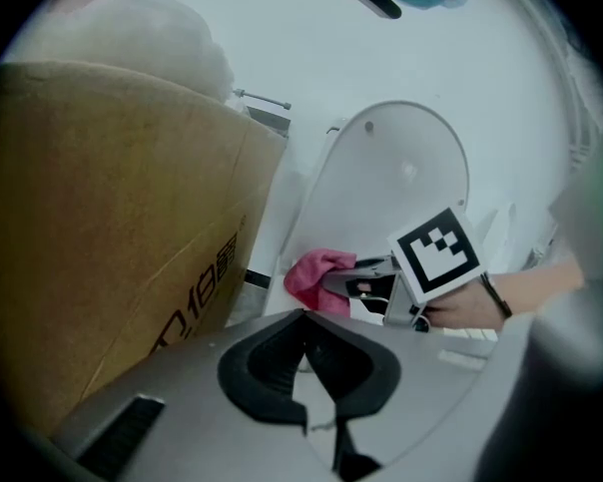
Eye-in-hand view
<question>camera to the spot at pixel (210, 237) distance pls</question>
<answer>The camera is 18 centimeters from the spot at pixel (210, 237).</answer>
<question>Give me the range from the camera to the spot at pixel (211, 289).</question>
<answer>Close to 23 centimeters.</answer>
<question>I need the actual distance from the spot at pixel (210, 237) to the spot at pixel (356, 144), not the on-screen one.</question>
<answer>That's roughly 26 centimeters.</answer>
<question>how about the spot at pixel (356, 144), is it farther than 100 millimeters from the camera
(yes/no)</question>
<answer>Yes</answer>
